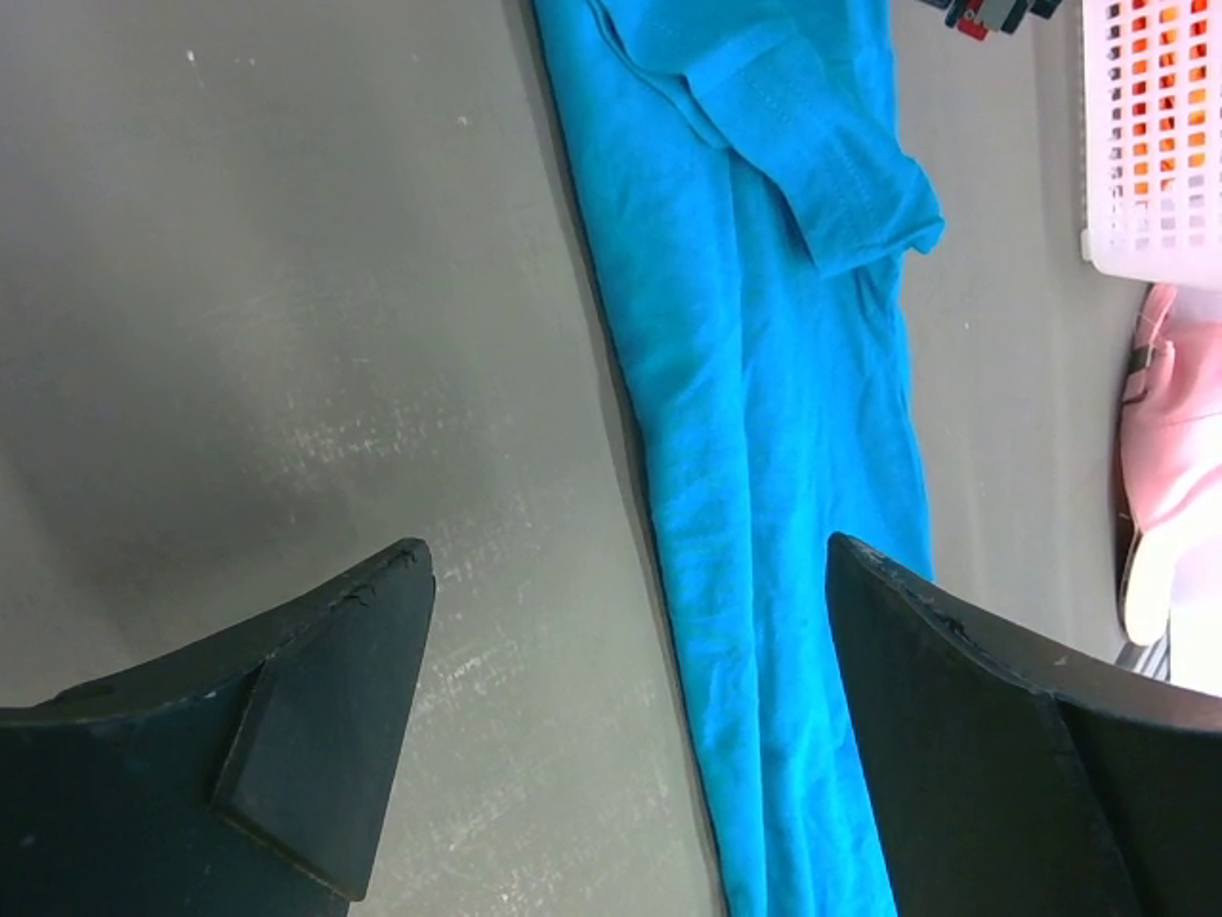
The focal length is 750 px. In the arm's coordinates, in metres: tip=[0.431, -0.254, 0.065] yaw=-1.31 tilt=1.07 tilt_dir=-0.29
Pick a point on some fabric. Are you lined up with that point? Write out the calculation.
Fabric: at (753, 199)
Spot straight below the gripper: (500, 536)
Gap right in the image ≈ 0.069 m
Gap up in the image ≈ 0.090 m
Image right, in the arm's axes = (cos(yaw), sin(yaw)) = (cos(-1.31), sin(-1.31)) = (0.258, -0.966)
Image up, in the arm's axes = (-sin(yaw), cos(yaw)) = (0.966, 0.258)
Move = gap right · image right + gap up · image up = 0.069 · (0.258, -0.966) + 0.090 · (0.966, 0.258) = (0.105, -0.043) m
Target = tip + move = (0.431, -0.254) + (0.105, -0.043) = (0.536, -0.297) m
Length of the move = √(0.105² + (-0.043)²) = 0.113 m
Lined up (within 0.02 m)? 0.113 ≥ 0.02, so no
